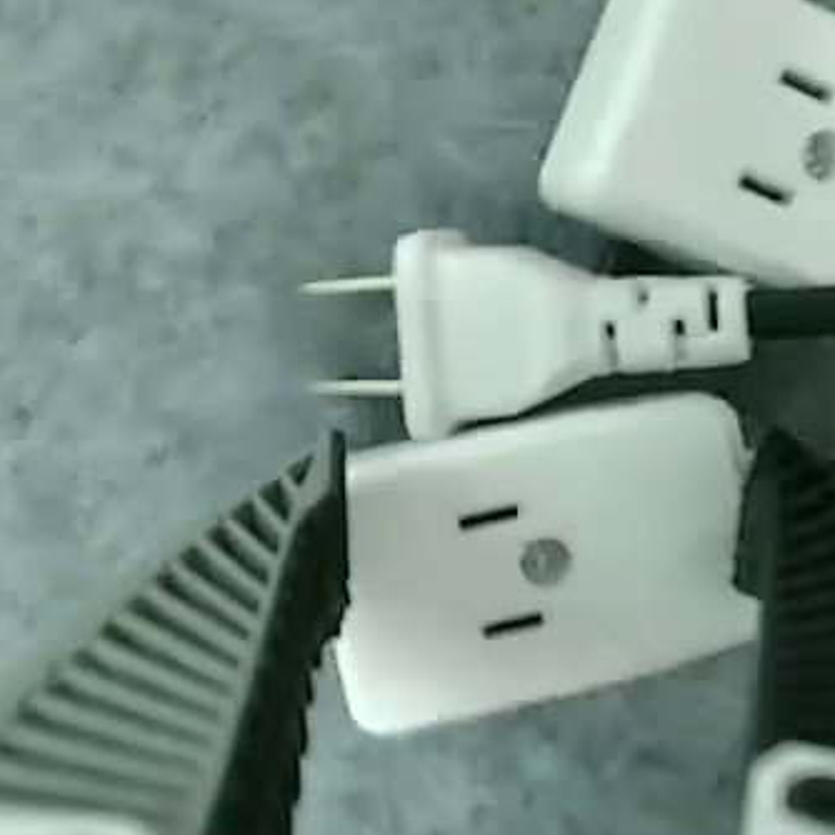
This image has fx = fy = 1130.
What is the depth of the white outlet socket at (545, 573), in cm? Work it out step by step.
True size ≈ 3.0 cm
Opposite edges: (517, 426), (568, 693)
Size in the image = √((568 - 517)² + (693 - 426)²) = 272 px
Distance from the camera = focal length × true size / size in the image = 1130 × 3.0 / 272 = 12.5 cm
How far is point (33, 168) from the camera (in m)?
0.148
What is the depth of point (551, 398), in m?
0.129
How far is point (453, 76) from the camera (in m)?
0.147
